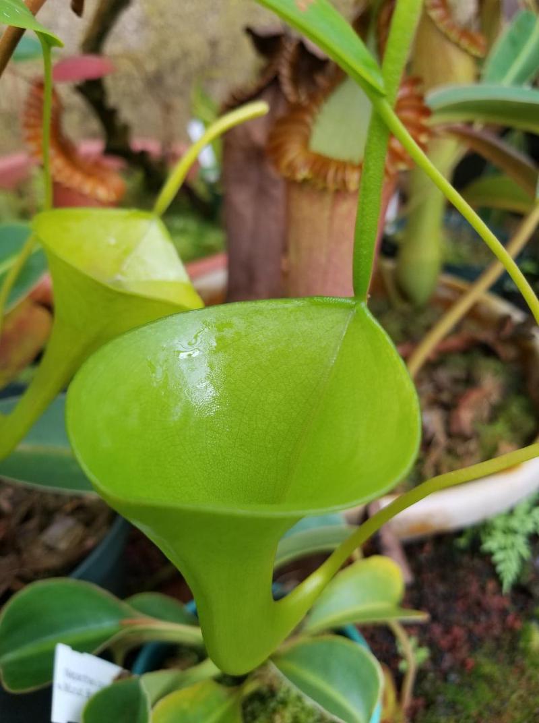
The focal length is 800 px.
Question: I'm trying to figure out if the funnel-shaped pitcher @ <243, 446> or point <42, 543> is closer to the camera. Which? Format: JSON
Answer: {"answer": "funnel-shaped pitcher @ <243, 446>"}

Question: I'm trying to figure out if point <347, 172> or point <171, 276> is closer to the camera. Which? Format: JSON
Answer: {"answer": "point <171, 276>"}

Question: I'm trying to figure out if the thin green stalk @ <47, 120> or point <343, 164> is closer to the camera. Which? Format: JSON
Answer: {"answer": "thin green stalk @ <47, 120>"}

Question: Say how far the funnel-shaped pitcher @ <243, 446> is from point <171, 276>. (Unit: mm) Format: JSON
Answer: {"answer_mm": 70}

